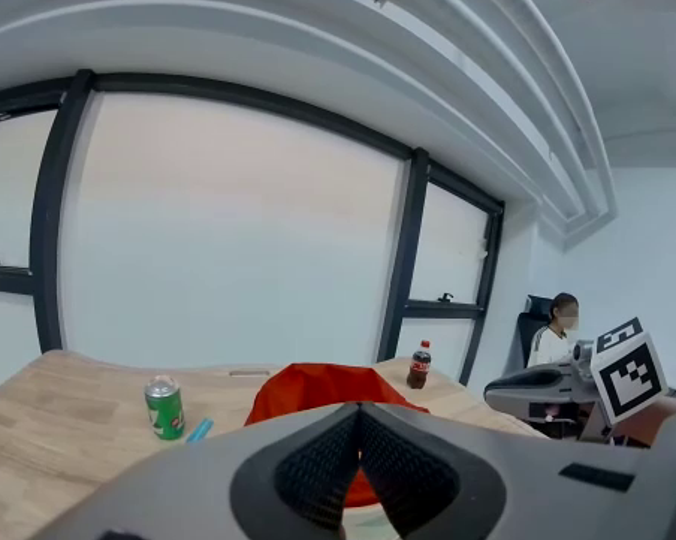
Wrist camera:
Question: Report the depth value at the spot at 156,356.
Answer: 80.8 cm

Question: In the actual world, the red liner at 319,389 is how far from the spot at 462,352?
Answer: 174.1 cm

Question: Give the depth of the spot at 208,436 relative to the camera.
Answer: 34.5 cm

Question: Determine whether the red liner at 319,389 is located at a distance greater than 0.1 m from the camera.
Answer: yes

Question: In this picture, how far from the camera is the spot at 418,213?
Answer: 117.3 cm

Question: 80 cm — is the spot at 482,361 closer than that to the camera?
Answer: no

